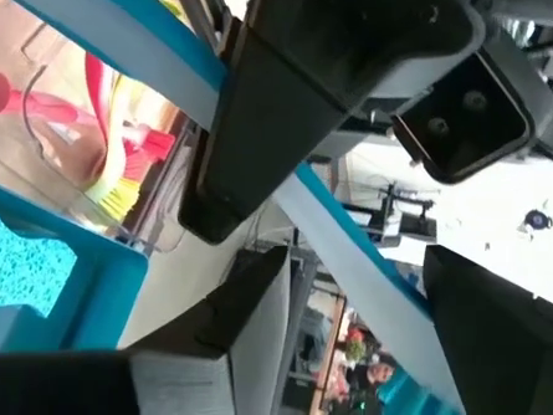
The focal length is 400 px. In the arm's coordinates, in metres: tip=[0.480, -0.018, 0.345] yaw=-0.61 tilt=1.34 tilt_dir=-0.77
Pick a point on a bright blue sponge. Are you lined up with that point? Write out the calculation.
Bright blue sponge: pixel (9, 271)
Spot straight below the gripper: (363, 259)
Gap right in the image ~ 0.104 m (as if seen from straight overhead; perspective puts the point's pixel left of the landing spot)
Gap up in the image ~ -0.158 m
Image right, in the arm's axes = (cos(yaw), sin(yaw)) = (cos(-0.61), sin(-0.61)) = (0.820, -0.573)
Image up, in the arm's axes = (-sin(yaw), cos(yaw)) = (0.573, 0.820)
Move = gap right * image right + gap up * image up = 0.104 * (0.820, -0.573) + (-0.158) * (0.573, 0.820) = (-0.005, -0.189) m
Target = tip + move = (0.480, -0.018) + (-0.005, -0.189) = (0.475, -0.207) m
Length of the move = sqrt((-0.005)**2 + (-0.189)**2) = 0.189 m
Lined up (within 0.02 m)? 0.189 >= 0.02, so no
